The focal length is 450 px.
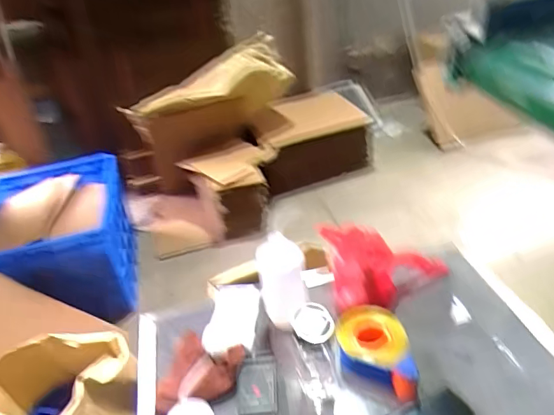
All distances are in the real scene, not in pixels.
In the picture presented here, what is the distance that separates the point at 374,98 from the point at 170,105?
1.286 metres

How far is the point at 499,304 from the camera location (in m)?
0.897

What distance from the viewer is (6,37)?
1733 mm

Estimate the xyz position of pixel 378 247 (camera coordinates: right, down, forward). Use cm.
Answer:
(21.3, 8.4, 94.7)

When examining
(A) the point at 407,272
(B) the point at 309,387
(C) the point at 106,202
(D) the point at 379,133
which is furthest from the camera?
(D) the point at 379,133

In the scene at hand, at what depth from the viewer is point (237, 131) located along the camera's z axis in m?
1.897

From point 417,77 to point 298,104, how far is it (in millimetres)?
555

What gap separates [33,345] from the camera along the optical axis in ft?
3.386

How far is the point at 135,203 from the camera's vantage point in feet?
6.827

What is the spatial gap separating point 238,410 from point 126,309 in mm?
891

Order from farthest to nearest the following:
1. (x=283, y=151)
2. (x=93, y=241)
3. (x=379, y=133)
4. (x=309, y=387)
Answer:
1. (x=379, y=133)
2. (x=283, y=151)
3. (x=93, y=241)
4. (x=309, y=387)

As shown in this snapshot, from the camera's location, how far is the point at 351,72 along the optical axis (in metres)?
2.426

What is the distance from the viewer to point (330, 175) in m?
2.101

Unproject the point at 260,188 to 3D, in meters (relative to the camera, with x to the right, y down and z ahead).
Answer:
(-0.065, -0.078, 1.803)

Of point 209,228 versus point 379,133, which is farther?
point 379,133

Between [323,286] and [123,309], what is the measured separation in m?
0.818

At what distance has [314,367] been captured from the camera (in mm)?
807

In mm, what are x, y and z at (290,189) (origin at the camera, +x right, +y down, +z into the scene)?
(64, -85, 2118)

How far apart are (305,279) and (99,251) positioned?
71.0cm

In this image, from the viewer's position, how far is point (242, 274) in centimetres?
112.7

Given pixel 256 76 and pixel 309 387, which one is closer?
pixel 309 387

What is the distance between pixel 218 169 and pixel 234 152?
191 millimetres

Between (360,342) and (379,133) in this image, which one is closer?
(360,342)
